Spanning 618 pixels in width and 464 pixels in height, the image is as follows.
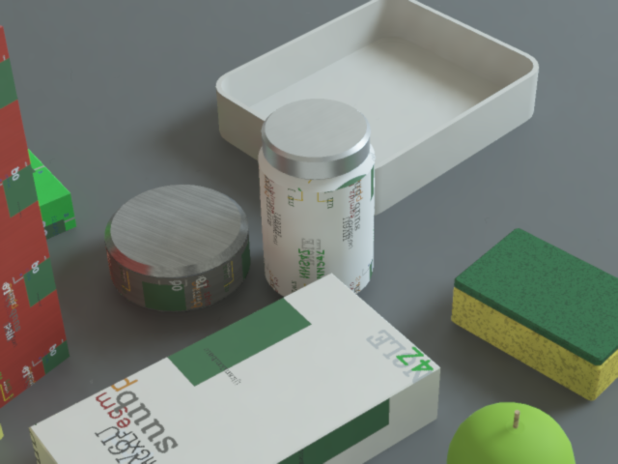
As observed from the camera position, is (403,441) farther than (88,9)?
No

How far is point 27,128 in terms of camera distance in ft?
2.860

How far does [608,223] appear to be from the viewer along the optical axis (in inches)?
30.63

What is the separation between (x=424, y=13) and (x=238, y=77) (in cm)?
15.8

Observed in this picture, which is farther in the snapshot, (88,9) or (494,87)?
(88,9)

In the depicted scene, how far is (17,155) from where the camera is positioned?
23.65 inches

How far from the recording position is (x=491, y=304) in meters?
0.678

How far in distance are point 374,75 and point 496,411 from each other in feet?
1.249

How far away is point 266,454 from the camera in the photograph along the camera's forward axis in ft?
1.930

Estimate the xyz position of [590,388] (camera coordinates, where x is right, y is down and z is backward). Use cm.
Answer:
(14.9, 8.3, -65.6)

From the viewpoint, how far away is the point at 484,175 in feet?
2.687

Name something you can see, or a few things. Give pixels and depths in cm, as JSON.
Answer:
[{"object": "sponge", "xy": [544, 310], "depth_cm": 67.0}, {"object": "jar", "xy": [317, 195], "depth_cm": 66.6}]

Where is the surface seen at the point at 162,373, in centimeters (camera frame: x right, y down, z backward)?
(-7.4, 7.2, -63.1)

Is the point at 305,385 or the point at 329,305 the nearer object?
the point at 305,385

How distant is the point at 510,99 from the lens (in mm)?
837

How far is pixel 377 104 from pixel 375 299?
20.0 centimetres

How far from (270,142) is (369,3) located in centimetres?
29.2

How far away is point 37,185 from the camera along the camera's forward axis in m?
0.774
